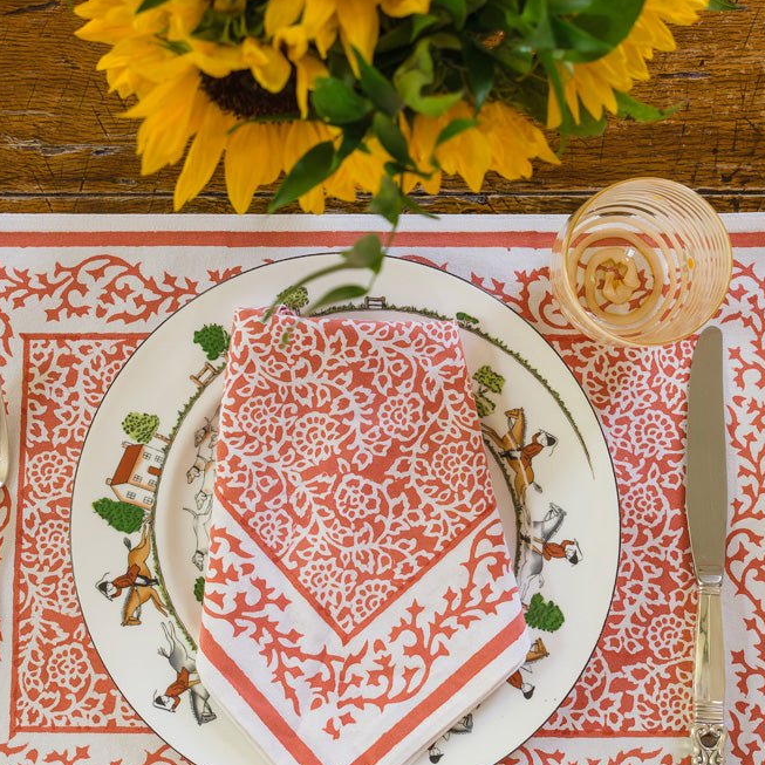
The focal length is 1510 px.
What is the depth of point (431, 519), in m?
0.723
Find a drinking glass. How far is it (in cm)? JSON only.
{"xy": [642, 265], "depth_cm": 75.3}
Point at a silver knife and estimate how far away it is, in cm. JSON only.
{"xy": [708, 544], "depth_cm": 74.3}
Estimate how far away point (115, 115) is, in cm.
76.9
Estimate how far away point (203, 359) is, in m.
0.743
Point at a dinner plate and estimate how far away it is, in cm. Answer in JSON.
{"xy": [175, 518], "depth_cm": 74.2}
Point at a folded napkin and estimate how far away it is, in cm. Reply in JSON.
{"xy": [353, 553], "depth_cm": 72.6}
